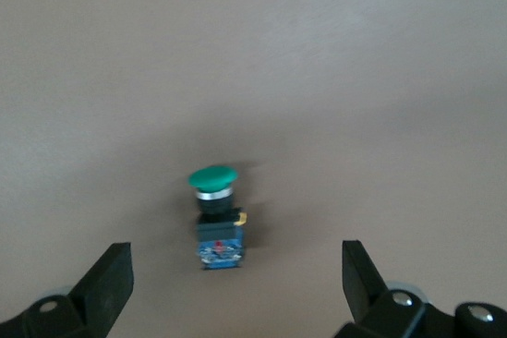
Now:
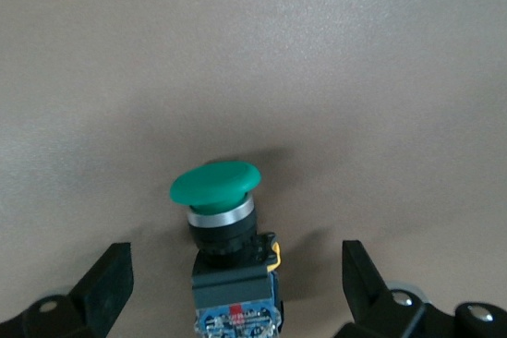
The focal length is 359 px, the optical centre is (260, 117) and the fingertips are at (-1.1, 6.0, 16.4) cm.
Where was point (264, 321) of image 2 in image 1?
[232, 249]
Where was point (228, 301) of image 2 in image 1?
[215, 239]
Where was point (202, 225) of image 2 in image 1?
[203, 198]
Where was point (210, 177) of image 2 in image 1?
[209, 173]
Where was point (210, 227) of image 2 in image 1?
[207, 199]
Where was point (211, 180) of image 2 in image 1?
[209, 175]
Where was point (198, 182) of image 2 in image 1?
[202, 175]
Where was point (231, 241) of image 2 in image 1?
[218, 206]
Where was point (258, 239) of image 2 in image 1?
[233, 207]
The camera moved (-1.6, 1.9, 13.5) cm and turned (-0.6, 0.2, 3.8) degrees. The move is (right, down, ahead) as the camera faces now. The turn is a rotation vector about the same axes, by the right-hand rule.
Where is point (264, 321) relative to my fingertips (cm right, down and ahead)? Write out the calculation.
In image 1: (232, 249)
Lens distortion: small
With the camera's turn undone = (232, 249) rotated by (0.6, -0.2, -3.8) degrees = (240, 246)
Parallax in y = 246 - 321 = -75 px
Pixels from centre = 246 - 117 = 129 px
Depth = (focal length · move down - pixels from centre · move ahead) / parallax = (359 · 1.9 - 129 · 13.5) / (-75) = (682.1 - 1741.5) / (-75) = -1059.4 / (-75) = 14.1 cm
Right of the camera = (x - centre x) · depth / focal length = (264 - 260) · 14.1 / 359 = 0.2 cm
Down from the camera = (y - centre y) · depth / focal length = (321 - 117) · 14.1 / 359 = 8.0 cm
Offset = (right, down, depth) - fingertips = (0.2, 8.0, 14.1) - (-1.1, 6.0, 16.4) = (1.3, 2.0, -2.3) cm
Would closing now pinch that exact spot? no
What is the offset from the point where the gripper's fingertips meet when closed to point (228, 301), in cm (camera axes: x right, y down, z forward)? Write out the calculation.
In image 1: (215, 239)
Lens distortion: small
With the camera's turn undone = (215, 239) rotated by (0.6, -0.2, -3.8) degrees = (222, 238)
Parallax in y = 238 - 301 = -63 px
Pixels from centre = 238 - 117 = 121 px
Depth = (focal length · move down - pixels from centre · move ahead) / parallax = (359 · 1.9 - 121 · 13.5) / (-63) = (682.1 - 1633.5) / (-63) = -951.4 / (-63) = 15.1 cm
Right of the camera = (x - centre x) · depth / focal length = (228 - 260) · 15.1 / 359 = -1.3 cm
Down from the camera = (y - centre y) · depth / focal length = (301 - 117) · 15.1 / 359 = 7.7 cm
Offset = (right, down, depth) - fingertips = (-1.3, 7.7, 15.1) - (-1.1, 6.0, 16.4) = (-0.2, 1.7, -1.3) cm
Would closing now pinch that exact spot? maybe
